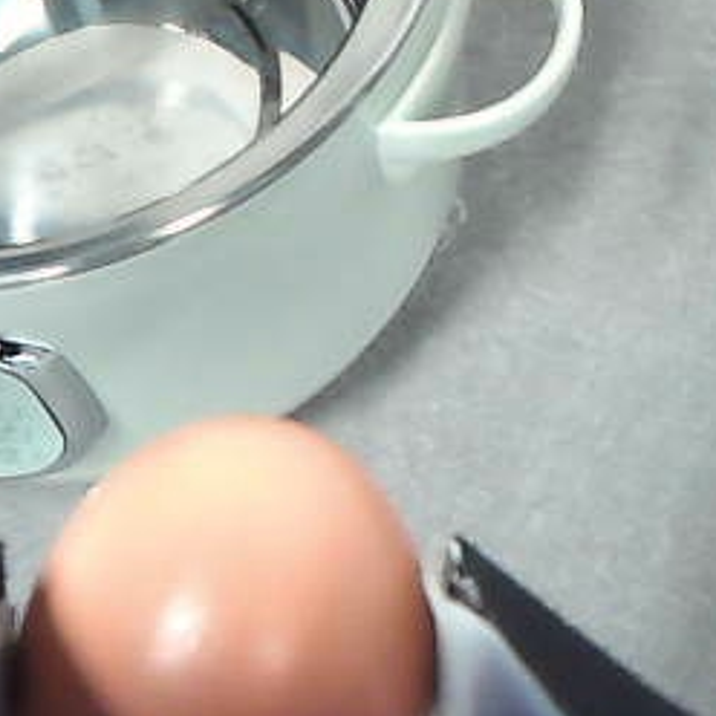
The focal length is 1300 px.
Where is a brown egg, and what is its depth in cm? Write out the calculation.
Location: (223, 662)
Edges: (18, 684), (431, 684)
Size in the image = 431 − 18 = 413 px
Physical size ≈ 3.8 cm
Distance from the camera = focal length × physical size / size in the image = 1300 × 3.8 / 413 = 12.0 cm
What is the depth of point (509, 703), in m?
0.102
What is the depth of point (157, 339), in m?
0.319
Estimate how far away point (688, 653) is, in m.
0.364
